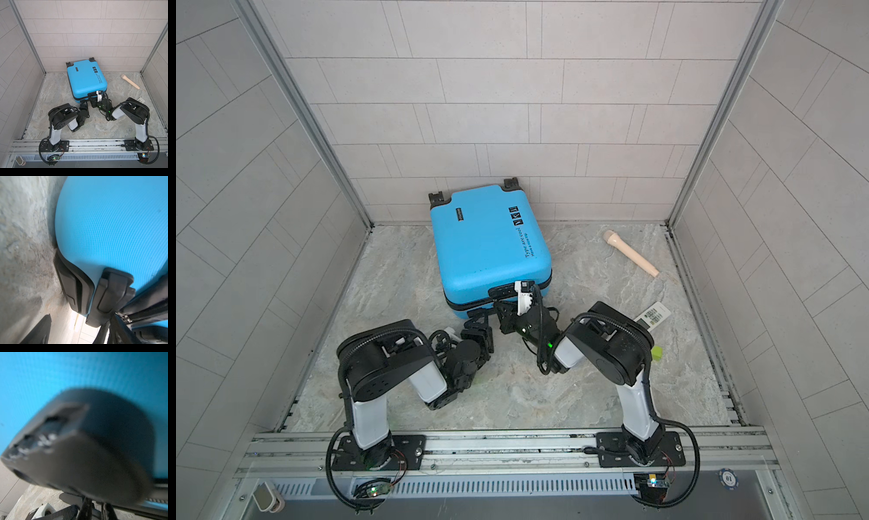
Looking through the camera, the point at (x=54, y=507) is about 28 centimetres away.
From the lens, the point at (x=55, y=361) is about 4 centimetres away.
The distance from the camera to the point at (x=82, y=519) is 6 centimetres.
